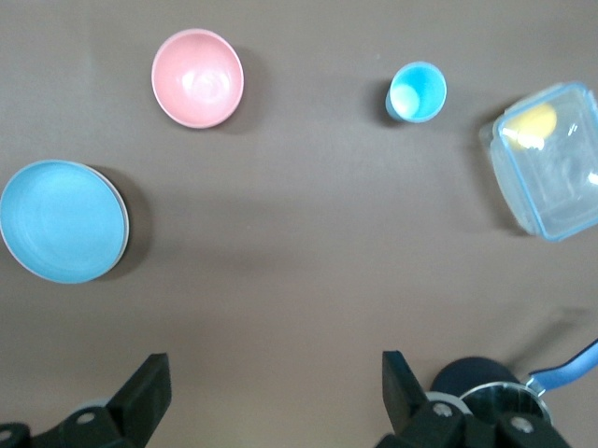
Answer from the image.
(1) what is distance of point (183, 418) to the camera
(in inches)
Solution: 26.4 in or so.
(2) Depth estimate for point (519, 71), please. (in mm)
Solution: Roughly 558 mm.
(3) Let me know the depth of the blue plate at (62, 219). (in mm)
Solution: The blue plate at (62, 219) sits about 598 mm away.
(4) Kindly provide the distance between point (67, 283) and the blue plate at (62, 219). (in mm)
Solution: Best guess: 107 mm.
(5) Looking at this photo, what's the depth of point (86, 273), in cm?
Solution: Roughly 60.1 cm from the viewpoint.
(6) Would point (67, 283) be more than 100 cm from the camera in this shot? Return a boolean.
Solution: false
